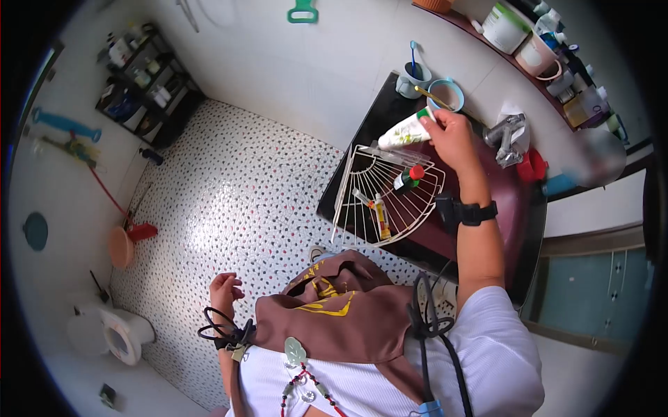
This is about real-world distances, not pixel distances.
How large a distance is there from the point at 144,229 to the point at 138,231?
9.1cm

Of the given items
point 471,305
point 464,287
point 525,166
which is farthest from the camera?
point 525,166

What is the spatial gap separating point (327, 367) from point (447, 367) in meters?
0.114

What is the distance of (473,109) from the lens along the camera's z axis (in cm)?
52.2

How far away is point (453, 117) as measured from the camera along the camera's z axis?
0.263 meters

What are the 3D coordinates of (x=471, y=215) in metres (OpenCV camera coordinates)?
(0.210, 0.009, 0.281)

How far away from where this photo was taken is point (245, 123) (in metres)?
1.323

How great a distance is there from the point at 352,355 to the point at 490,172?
0.707m

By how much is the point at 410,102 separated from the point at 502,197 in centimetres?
45.1

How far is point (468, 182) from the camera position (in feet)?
0.878

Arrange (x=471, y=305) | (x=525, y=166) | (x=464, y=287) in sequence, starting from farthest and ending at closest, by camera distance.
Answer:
(x=525, y=166) → (x=464, y=287) → (x=471, y=305)

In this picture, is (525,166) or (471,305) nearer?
(471,305)

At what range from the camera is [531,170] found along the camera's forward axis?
0.458 meters

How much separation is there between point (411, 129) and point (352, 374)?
0.368 metres

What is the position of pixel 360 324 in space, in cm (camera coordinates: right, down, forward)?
(2.7, 12.4, 20.7)

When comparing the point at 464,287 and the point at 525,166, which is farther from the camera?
the point at 525,166

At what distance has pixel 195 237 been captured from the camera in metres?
1.189

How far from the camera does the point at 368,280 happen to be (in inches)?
16.75

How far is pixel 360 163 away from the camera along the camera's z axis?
50.6cm

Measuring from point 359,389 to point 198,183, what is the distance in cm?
150.3

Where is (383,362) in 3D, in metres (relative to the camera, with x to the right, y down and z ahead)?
(0.044, 0.137, 0.153)

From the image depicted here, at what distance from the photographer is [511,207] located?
0.555 meters

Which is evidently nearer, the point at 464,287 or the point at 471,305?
the point at 471,305
